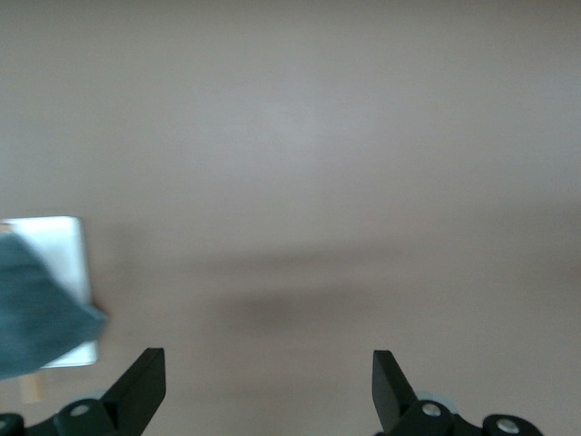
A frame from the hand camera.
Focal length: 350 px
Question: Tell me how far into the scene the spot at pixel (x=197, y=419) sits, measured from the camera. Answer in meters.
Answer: 0.583 m

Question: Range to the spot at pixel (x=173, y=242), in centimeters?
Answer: 54.2 cm

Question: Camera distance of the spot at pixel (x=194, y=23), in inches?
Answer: 19.7 in

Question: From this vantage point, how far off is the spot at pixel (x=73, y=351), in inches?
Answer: 22.0 in

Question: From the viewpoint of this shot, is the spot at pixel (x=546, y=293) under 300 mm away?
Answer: no

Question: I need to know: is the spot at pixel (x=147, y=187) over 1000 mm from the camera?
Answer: no

